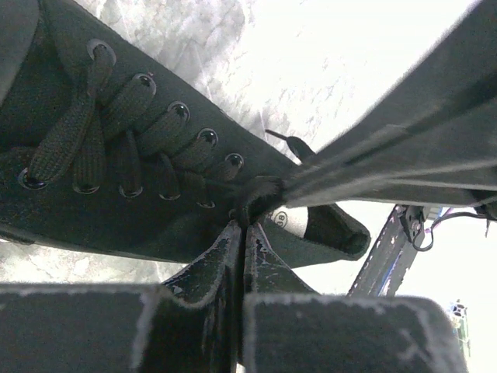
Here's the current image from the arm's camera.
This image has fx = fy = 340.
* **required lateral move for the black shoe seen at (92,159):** left
